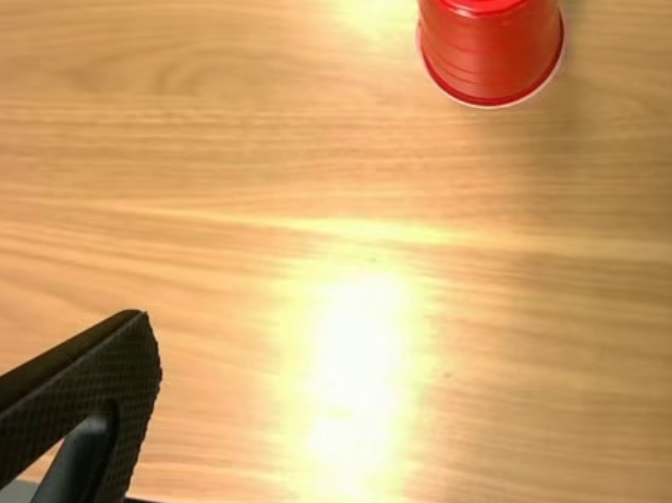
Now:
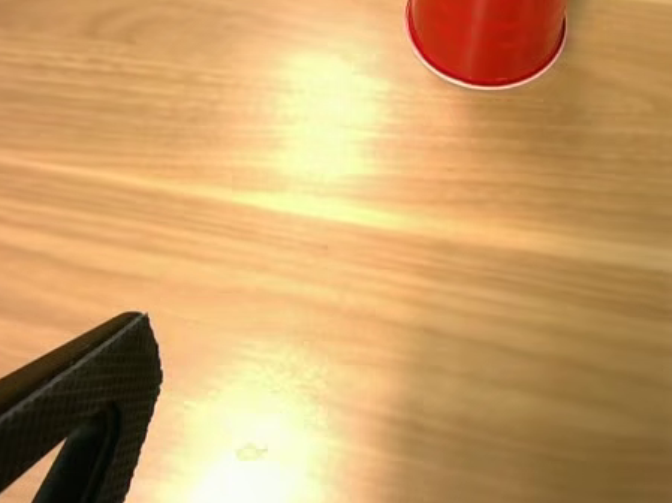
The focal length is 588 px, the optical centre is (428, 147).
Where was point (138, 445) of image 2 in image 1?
on the gripper
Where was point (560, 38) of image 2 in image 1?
[558, 48]
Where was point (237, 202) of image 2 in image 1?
[299, 229]
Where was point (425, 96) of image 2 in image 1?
[441, 119]
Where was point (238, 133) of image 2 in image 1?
[291, 169]
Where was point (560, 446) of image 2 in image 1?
[562, 404]
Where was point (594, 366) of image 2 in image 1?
[590, 343]
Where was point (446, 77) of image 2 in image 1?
[457, 99]
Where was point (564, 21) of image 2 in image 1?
[563, 30]
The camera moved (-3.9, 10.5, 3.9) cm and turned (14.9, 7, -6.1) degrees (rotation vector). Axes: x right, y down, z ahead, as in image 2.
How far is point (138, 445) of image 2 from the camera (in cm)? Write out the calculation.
Match in image 1: it moves with the camera, so can't triangulate
Depth ≈ 7.4 cm
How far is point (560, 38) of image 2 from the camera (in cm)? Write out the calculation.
Match in image 1: (558, 48)
Lens distortion: small
Without the rotation = (558, 48) rotated by (-14.9, -7, 6.1) degrees = (485, 213)
Parallax in y = 213 - 38 = 175 px
Pixels from centre = 213 - 147 = 66 px
Depth = (focal length * move down - pixels from centre * move ahead) / parallax = (588 * 10.5 - 66 * 3.9) / 175 = (6174 - 257.4) / 175 = 5916.6 / 175 = 33.8 cm
